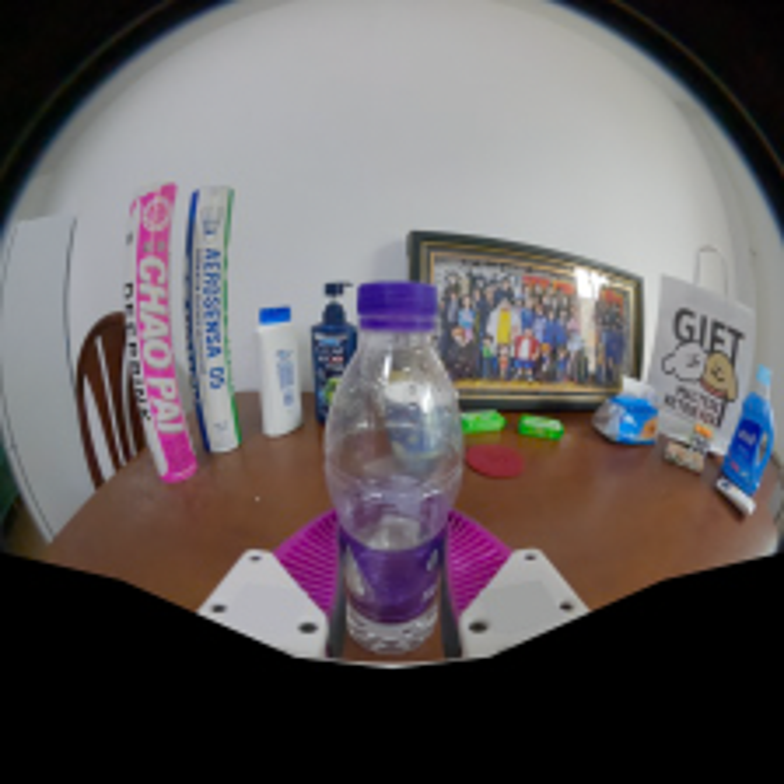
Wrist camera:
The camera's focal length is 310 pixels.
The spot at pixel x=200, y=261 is 277mm above the table.
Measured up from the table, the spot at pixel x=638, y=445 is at 0mm.
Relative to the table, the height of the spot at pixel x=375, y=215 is 387mm.
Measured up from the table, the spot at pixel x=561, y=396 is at 39mm.
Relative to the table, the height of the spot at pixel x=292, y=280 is 248mm.
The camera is 231mm above the table.
